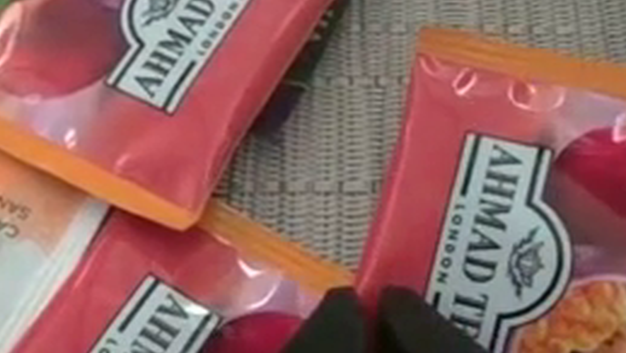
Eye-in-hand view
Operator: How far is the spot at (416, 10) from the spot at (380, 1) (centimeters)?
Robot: ~0.7 centimeters
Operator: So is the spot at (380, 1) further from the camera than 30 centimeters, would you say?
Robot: no
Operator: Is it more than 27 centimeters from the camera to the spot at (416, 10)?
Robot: no
